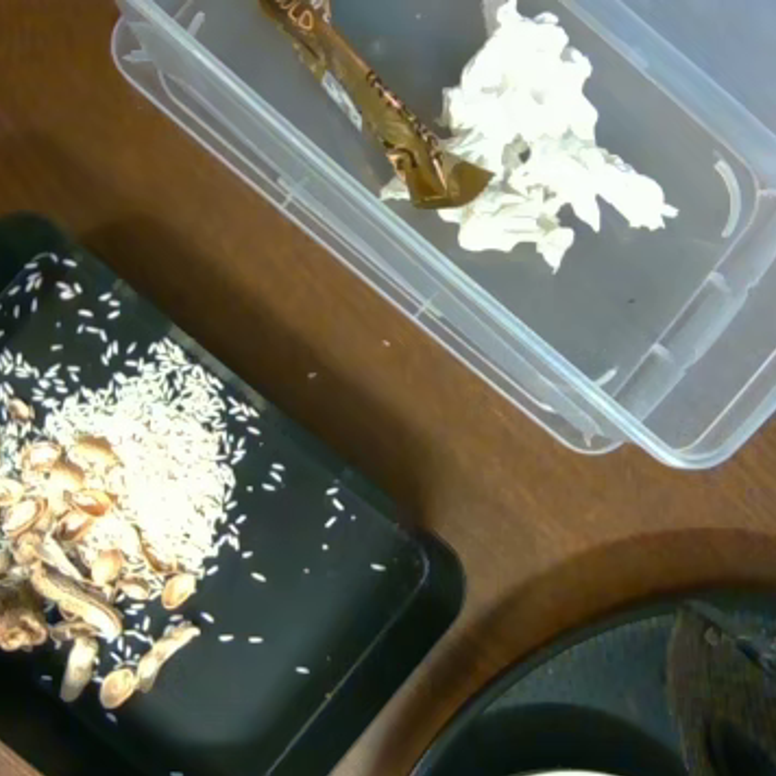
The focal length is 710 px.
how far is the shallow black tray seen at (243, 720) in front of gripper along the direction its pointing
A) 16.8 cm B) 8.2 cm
A

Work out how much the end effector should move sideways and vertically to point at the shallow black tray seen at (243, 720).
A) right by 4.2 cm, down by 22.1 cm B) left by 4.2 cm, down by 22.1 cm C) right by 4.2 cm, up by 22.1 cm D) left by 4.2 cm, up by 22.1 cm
B

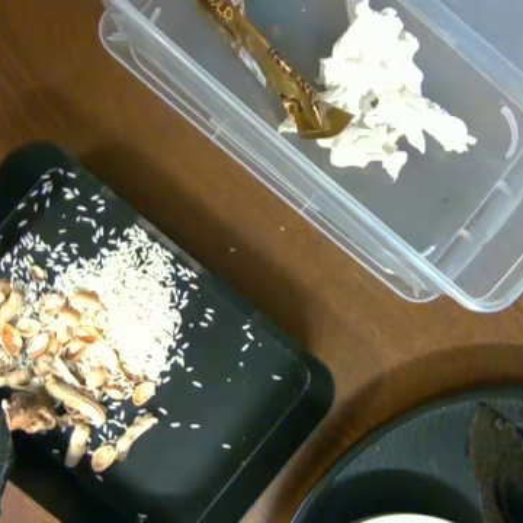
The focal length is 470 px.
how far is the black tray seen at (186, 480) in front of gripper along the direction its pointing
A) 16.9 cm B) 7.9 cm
A

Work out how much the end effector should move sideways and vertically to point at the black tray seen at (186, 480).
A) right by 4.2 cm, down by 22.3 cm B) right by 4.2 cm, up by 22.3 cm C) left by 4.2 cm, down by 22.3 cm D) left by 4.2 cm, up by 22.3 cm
C

